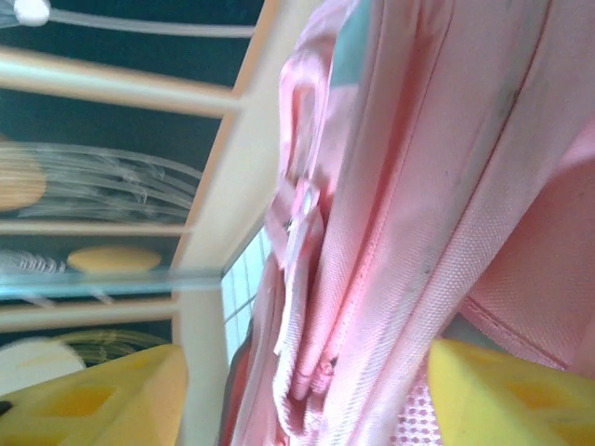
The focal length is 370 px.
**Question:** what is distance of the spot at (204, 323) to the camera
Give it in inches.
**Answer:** 35.0 in

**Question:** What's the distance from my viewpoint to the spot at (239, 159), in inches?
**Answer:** 19.4 in

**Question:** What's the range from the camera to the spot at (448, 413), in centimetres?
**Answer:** 8.1 cm

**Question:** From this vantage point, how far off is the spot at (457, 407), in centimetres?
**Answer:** 7.6 cm

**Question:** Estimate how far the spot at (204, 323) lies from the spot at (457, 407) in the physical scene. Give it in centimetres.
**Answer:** 87.7 cm

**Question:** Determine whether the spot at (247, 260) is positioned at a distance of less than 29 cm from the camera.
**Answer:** no

